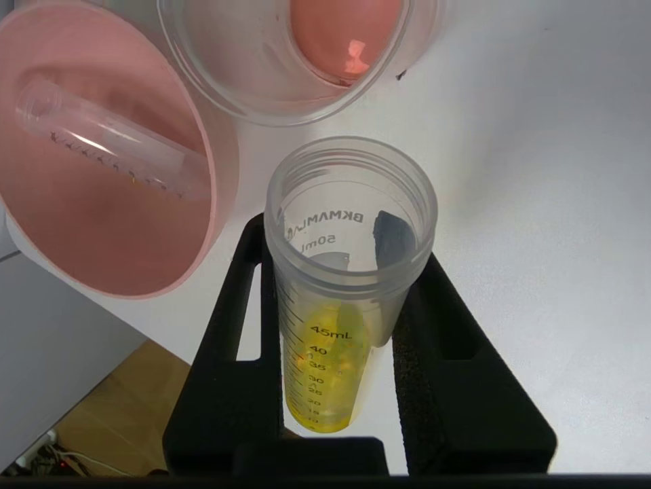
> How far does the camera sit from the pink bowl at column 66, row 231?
Looks like 25.6 cm.
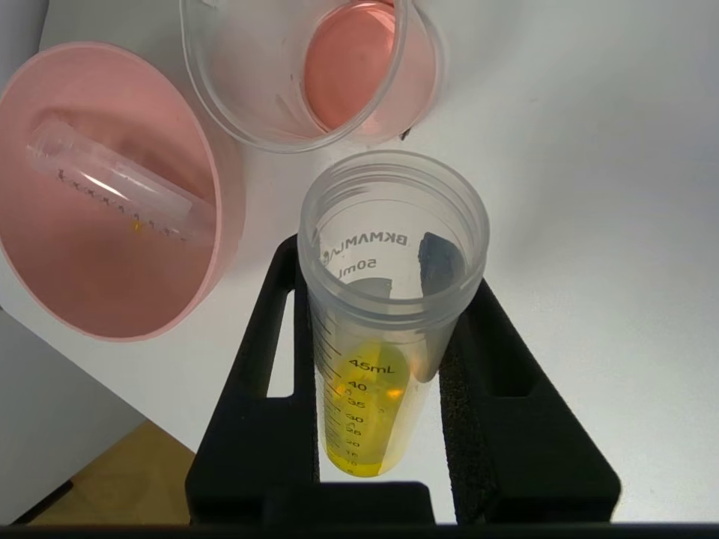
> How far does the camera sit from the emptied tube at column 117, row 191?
Looks like 26.0 cm.
